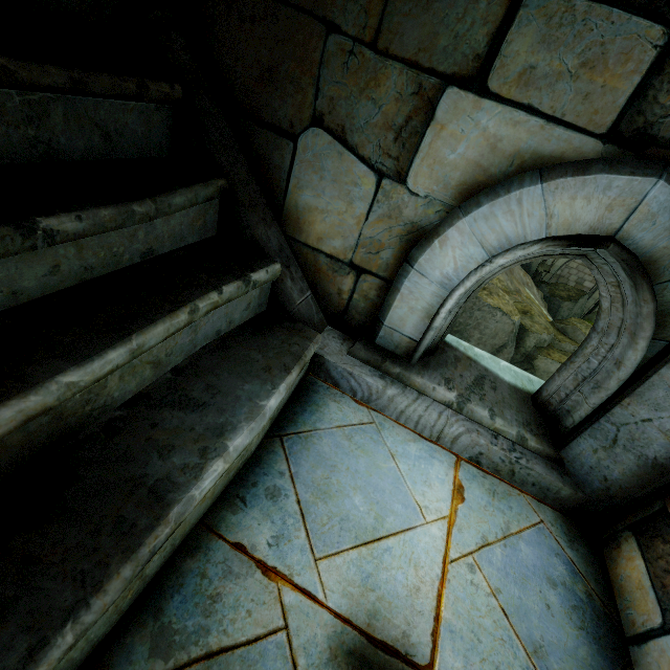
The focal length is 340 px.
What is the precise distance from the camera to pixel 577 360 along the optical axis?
1.70 meters

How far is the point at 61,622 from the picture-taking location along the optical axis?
678 millimetres

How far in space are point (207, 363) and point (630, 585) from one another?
6.24ft

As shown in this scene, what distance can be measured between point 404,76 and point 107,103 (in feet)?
3.68

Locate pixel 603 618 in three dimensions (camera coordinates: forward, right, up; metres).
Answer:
(1.29, 1.03, -1.09)

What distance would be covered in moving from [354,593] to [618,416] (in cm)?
131

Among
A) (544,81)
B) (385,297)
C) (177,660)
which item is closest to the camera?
(177,660)

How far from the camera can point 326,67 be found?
56.5 inches

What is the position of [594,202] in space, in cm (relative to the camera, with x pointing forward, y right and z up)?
(126, 98, 50)

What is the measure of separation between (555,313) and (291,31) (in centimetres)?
2695

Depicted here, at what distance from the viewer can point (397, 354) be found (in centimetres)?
191

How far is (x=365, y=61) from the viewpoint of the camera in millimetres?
1371

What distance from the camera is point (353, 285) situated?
1869 mm

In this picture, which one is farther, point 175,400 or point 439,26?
point 439,26

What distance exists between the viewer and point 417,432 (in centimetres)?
174

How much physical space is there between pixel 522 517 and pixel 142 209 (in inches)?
79.9

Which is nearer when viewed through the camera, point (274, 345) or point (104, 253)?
point (104, 253)

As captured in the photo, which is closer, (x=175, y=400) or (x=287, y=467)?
(x=175, y=400)

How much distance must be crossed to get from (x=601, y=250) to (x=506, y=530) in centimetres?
125

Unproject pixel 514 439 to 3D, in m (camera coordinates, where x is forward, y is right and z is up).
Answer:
(1.68, 0.90, -0.52)

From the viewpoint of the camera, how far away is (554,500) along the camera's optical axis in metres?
1.62

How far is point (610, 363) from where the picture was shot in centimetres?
155

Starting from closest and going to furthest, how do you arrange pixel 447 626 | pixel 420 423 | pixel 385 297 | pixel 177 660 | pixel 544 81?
1. pixel 177 660
2. pixel 447 626
3. pixel 544 81
4. pixel 420 423
5. pixel 385 297
